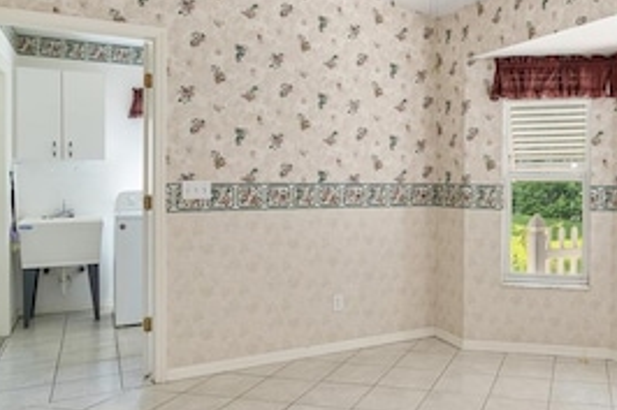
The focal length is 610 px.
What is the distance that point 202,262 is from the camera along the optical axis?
160 inches

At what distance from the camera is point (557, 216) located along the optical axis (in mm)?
4009

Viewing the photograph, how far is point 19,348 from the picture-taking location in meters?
5.02

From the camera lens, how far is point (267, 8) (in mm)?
4118

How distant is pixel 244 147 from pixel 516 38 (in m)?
1.88

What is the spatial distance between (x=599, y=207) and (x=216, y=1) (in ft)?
9.18

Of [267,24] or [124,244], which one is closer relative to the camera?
[267,24]

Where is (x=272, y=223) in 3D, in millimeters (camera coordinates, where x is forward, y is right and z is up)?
(4210, -190, -116)

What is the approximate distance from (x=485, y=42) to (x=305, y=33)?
4.02 feet

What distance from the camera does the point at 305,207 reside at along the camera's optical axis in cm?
428

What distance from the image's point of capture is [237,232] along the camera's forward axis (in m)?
4.14

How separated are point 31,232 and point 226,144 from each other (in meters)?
2.17

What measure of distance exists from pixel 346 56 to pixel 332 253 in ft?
4.56

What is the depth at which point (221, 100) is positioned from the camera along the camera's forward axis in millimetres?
4062

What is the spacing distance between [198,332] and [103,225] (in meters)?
2.07

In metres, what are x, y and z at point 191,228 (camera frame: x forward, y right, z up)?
(4.04, -0.65, -0.13)

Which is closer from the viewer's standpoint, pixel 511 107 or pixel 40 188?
pixel 511 107

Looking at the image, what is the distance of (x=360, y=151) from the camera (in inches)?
173

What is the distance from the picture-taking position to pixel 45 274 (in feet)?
20.0

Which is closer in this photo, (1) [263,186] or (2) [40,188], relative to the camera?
(1) [263,186]

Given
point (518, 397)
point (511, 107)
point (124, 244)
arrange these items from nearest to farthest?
point (518, 397)
point (511, 107)
point (124, 244)

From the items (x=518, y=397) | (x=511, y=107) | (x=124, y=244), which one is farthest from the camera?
(x=124, y=244)

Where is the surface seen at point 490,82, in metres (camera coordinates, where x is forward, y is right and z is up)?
(4.13, 1.29, 0.88)
